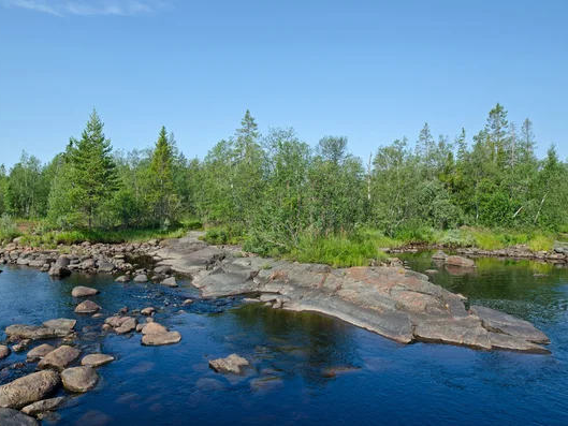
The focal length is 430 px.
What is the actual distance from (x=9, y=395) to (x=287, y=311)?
13823 millimetres

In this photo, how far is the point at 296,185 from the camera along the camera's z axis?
34.5 meters

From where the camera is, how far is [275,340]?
19294 mm

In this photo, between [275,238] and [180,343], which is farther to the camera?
[275,238]

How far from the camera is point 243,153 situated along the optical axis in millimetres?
71954

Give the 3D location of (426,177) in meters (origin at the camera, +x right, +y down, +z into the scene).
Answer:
(25.27, -6.28, 76.52)

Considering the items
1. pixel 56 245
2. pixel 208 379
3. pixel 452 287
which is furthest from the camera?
pixel 56 245

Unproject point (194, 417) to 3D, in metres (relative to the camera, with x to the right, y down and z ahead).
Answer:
(-2.71, 6.24, 12.93)

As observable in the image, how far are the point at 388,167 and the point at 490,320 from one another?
49.9 meters

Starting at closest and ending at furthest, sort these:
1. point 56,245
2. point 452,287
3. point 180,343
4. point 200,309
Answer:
point 180,343, point 200,309, point 452,287, point 56,245

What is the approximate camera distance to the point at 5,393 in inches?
520

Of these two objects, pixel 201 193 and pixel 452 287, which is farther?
pixel 201 193

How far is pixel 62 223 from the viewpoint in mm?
49512

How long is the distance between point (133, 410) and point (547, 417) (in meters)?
12.8

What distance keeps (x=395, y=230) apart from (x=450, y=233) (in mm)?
6702

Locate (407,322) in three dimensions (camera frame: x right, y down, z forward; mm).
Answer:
(5899, 5240, 20634)

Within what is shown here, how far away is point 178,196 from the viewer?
68.8 metres

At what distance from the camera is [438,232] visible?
5734 cm

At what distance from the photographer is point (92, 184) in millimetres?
50757

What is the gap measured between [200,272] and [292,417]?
21.0 m

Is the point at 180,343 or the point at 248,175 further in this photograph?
the point at 248,175

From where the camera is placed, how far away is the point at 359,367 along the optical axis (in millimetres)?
16717

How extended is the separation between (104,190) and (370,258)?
115 ft
